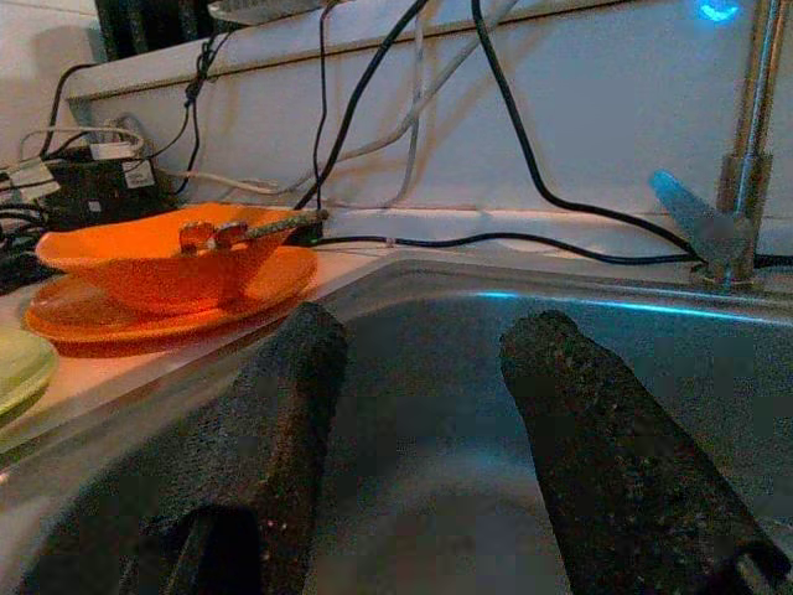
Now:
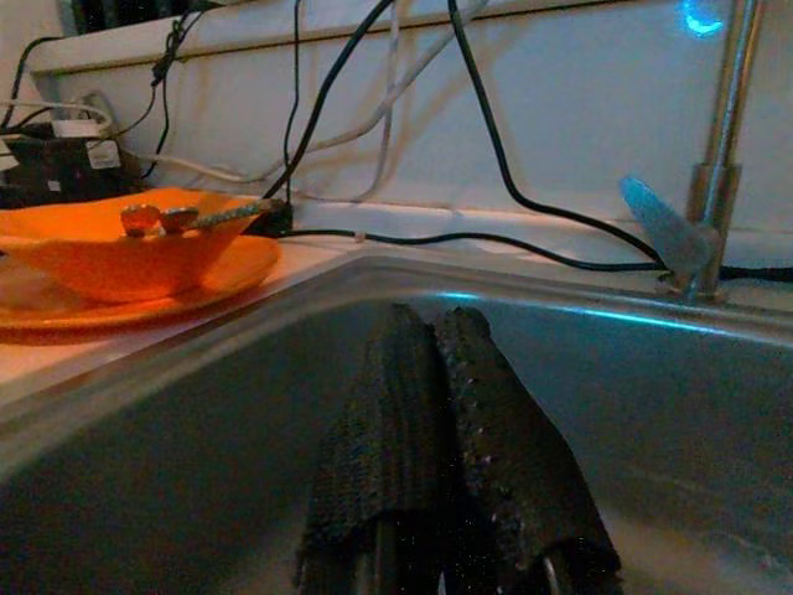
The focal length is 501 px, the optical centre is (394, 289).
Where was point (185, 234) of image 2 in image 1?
[233, 248]
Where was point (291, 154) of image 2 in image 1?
[322, 164]
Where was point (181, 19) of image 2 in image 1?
[209, 41]
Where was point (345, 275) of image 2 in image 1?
[381, 280]
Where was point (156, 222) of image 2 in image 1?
[210, 237]
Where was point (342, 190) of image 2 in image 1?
[370, 197]
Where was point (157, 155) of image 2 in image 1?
[189, 172]
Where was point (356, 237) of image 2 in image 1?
[386, 242]
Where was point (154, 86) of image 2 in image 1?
[187, 106]
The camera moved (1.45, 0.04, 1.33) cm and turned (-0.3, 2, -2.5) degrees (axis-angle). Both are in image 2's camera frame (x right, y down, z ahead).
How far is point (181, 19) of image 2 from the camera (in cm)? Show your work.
Match in image 1: (209, 41)
Lens distortion: small
With the camera's turn undone = (209, 41) rotated by (0.3, -2, 2.5) degrees = (200, 26)
Parallax in x = 200 - 181 = 19 px
Pixels from centre = 200 - 394 = -194 px
Depth = (focal length · move right - pixels from centre · move ahead) / parallax = (501 · 1.45 - (-194) · 1.33) / 19 = (726.45 - (-258.02)) / 19 = 984.47 / 19 = 51.8 cm
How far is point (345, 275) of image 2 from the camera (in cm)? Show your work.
Match in image 1: (381, 280)
Lens distortion: small
With the camera's turn undone = (381, 280) rotated by (0.3, -2, 2.5) degrees = (364, 276)
Parallax in x = 364 - 345 = 19 px
Pixels from centre = 364 - 394 = -30 px
Depth = (focal length · move right - pixels from centre · move ahead) / parallax = (501 · 1.45 - (-30) · 1.33) / 19 = (726.45 - (-39.9)) / 19 = 766.35 / 19 = 40.3 cm
